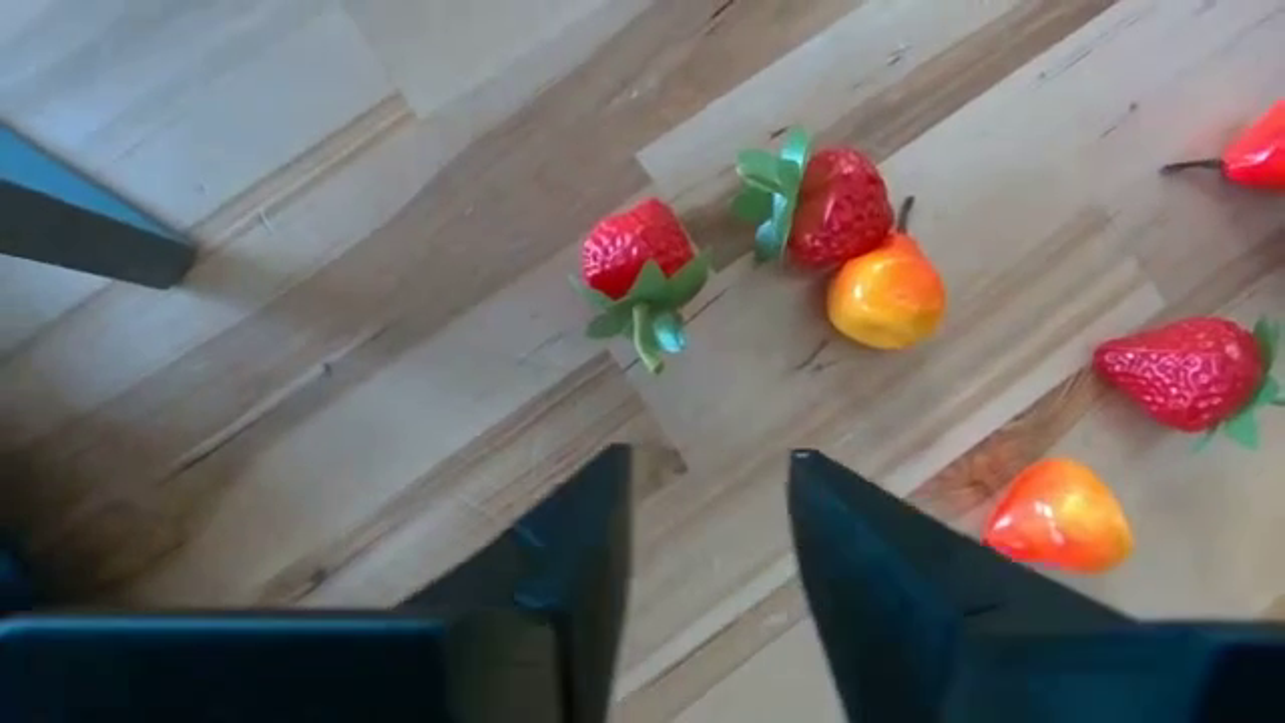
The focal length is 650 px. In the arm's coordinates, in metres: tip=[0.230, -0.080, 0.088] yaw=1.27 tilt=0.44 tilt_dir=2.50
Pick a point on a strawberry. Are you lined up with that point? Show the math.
Strawberry: pixel (637, 254)
Spot straight below the gripper: (637, 449)
Error right in the image ≈ -0.004 m
Error up in the image ≈ 0.051 m
Image right, in the arm's axes = (cos(yaw), sin(yaw)) = (cos(1.27), sin(1.27)) = (0.296, 0.955)
Image up, in the arm's axes = (-sin(yaw), cos(yaw)) = (-0.955, 0.296)
Move = error right × image right + error up × image up = -0.004 × (0.296, 0.955) + 0.051 × (-0.955, 0.296) = (-0.050, 0.011) m
Target = tip + move = (0.230, -0.080) + (-0.050, 0.011) = (0.180, -0.069) m
Distance to move = √((-0.050)² + 0.011²) = 0.051 m
Lined up (within 0.02 m)? 0.051 ≥ 0.02, so no
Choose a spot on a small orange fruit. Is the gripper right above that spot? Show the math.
Small orange fruit: pixel (886, 294)
Spot straight below the gripper: (637, 449)
Error right in the image ≈ 0.060 m
Error up in the image ≈ 0.042 m
Image right, in the arm's axes = (cos(yaw), sin(yaw)) = (cos(1.27), sin(1.27)) = (0.296, 0.955)
Image up, in the arm's axes = (-sin(yaw), cos(yaw)) = (-0.955, 0.296)
Move = error right × image right + error up × image up = 0.060 × (0.296, 0.955) + 0.042 × (-0.955, 0.296) = (-0.022, 0.070) m
Target = tip + move = (0.230, -0.080) + (-0.022, 0.070) = (0.208, -0.010) m
Distance to move = √((-0.022)² + 0.070²) = 0.073 m
Lined up (within 0.02 m)? 0.073 ≥ 0.02, so no
